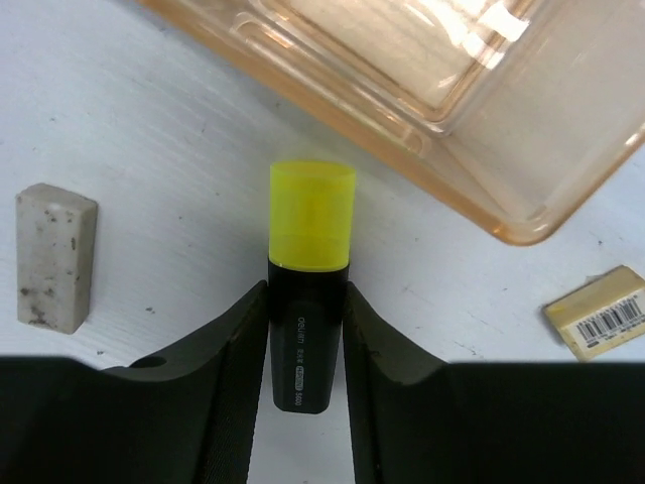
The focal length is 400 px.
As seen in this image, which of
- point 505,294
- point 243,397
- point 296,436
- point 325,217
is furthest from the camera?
point 296,436

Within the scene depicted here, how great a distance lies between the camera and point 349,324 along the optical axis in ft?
0.372

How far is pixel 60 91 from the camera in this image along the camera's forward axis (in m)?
0.119

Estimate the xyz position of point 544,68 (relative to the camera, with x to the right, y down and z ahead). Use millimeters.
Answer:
(65, -52, 114)

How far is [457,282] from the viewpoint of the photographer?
147 mm

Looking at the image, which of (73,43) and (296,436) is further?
(296,436)

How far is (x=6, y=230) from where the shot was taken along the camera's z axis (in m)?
0.142

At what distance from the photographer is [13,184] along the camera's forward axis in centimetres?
13.4

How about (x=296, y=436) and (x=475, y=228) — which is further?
(x=296, y=436)

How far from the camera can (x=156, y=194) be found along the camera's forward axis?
134 mm

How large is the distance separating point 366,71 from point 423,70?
0.055ft

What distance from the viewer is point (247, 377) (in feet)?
0.335

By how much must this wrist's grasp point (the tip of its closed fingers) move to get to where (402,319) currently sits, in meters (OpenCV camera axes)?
(0.038, 0.011, 0.006)

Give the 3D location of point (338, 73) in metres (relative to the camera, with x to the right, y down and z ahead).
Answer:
(0.004, -0.051, 0.115)

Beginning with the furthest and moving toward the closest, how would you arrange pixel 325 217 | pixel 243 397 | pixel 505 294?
pixel 505 294 > pixel 325 217 > pixel 243 397

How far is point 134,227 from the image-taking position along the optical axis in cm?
14.0

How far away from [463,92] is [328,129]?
0.137ft

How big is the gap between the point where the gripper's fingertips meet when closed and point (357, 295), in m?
0.026

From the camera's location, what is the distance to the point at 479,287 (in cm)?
14.8

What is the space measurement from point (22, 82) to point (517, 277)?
0.580 feet

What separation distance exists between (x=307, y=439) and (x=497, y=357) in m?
0.096

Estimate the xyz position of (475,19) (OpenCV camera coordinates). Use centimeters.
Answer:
(4.2, -6.3, 10.8)

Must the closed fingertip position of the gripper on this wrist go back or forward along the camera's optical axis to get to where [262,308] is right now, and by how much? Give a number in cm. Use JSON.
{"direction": "back", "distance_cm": 2.4}

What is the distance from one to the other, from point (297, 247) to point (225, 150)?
3.9 centimetres

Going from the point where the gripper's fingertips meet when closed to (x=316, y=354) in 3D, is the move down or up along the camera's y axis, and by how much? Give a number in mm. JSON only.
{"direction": "down", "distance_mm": 21}

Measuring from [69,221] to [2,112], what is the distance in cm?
3.9

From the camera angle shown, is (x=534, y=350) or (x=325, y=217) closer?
(x=325, y=217)
